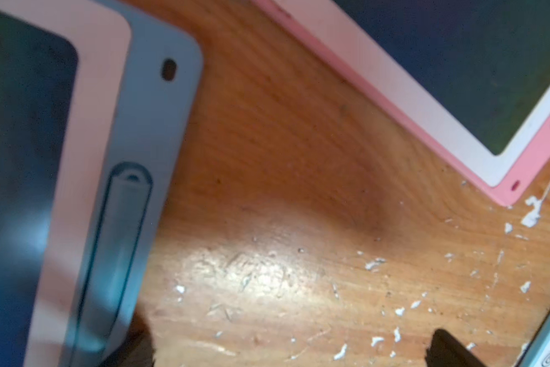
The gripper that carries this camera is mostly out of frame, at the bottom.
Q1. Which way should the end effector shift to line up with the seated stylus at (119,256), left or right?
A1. To line up with the seated stylus at (119,256), the gripper must shift left.

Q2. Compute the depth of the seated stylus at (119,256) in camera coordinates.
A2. The seated stylus at (119,256) appears at a camera distance of 0.081m.

